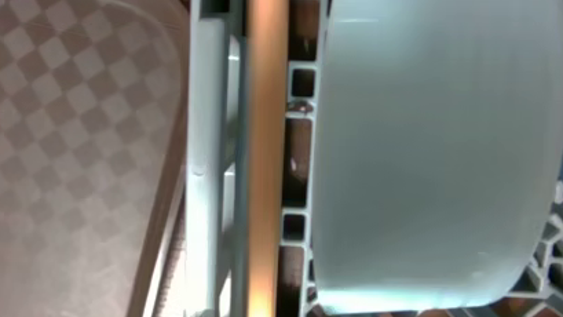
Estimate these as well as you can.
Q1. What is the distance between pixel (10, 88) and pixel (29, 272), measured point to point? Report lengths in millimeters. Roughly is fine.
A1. Approximately 95 mm.

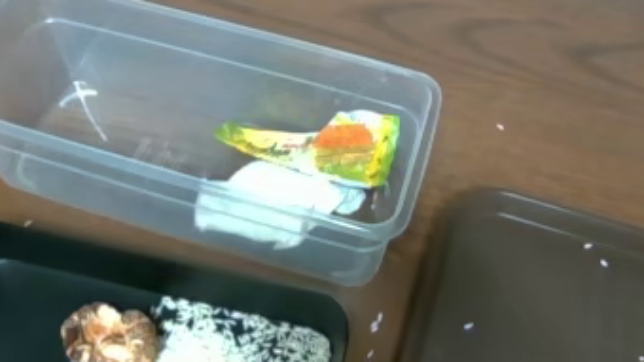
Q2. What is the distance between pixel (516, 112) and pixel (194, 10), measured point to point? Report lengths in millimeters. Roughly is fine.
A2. Approximately 310 mm.

